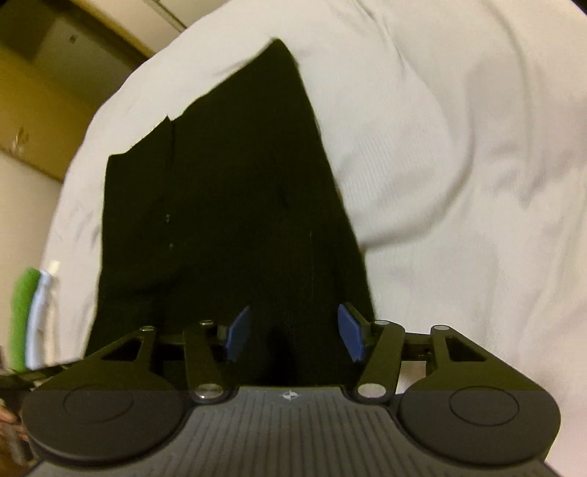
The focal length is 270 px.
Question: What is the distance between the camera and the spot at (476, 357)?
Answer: About 6.8 cm.

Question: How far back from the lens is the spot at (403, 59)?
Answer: 19.7 cm from the camera.

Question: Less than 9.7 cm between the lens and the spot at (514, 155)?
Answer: no

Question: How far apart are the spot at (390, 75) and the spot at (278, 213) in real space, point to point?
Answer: Estimated: 16.6 cm.

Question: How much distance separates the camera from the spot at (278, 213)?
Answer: Looks like 19.7 cm.

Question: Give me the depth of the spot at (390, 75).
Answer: Looks like 20.1 cm.

